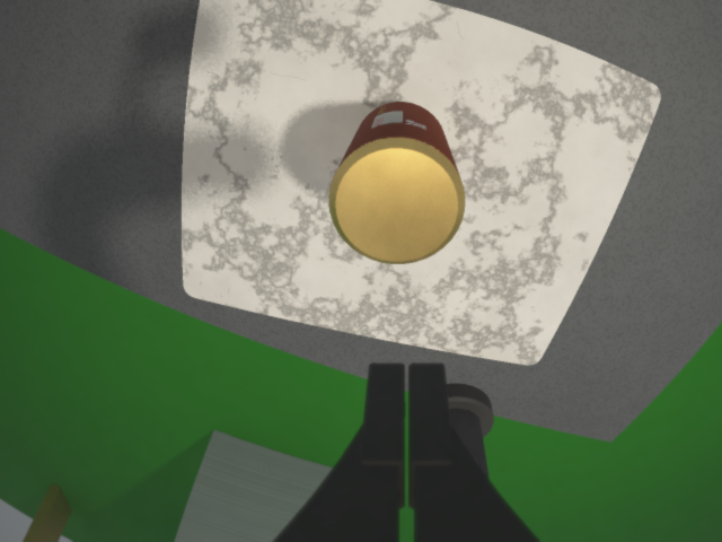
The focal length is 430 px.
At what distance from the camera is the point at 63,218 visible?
0.367 metres

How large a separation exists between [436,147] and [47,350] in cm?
188.4

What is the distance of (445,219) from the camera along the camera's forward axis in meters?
0.201

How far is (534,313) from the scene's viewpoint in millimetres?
369

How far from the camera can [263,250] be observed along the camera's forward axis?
36.1 cm

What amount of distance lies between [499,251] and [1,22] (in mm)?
521

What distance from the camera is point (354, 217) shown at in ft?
0.672

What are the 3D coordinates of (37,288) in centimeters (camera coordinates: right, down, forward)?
(-119.7, 6.3, 128.2)

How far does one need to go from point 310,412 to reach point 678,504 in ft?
7.194

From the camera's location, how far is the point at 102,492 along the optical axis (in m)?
2.104

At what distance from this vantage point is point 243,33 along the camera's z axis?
0.889ft

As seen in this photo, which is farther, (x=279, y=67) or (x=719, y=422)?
(x=719, y=422)

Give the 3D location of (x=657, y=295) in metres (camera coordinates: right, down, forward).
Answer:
(0.287, 0.024, 0.349)

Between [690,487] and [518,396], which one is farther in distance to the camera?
[690,487]

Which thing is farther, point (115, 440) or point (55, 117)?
point (115, 440)

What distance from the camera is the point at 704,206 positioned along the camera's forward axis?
0.297 metres

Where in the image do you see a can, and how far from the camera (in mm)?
(397, 186), 195 mm

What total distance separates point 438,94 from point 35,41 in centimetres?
36.4
